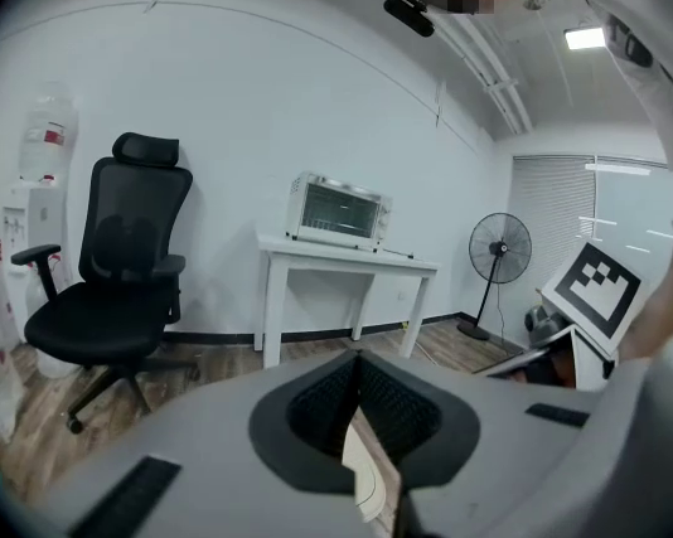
i need the depth for the point at column 416, row 328
A rough figure will do.

I'd estimate 1.0 m.

What distance separates the point at column 401, row 267 from the camera? A rough figure will do.

I'd say 0.8 m.

How far off is the point at column 516, row 270 from whoever took this picture? A rough figure will do.

Estimated at 1.6 m.

The point at column 512, row 141 vs the point at column 442, row 106, which is nearer the lens?

The point at column 442, row 106, by the look of it.

What's the straight distance from the point at column 442, row 106 over to the point at column 390, row 98? A rough figure will do.

I get 0.8 m.

Check whether the distance from the camera to the point at column 390, row 98 exceeds 0.58 m. Reply YES or NO.

YES

Say how far the point at column 512, row 141 is from the point at column 465, row 245. A rough figure will do.

approx 1.7 m

What's the camera's distance to the point at column 465, row 245? A rough figure will do.

2.0 m from the camera.

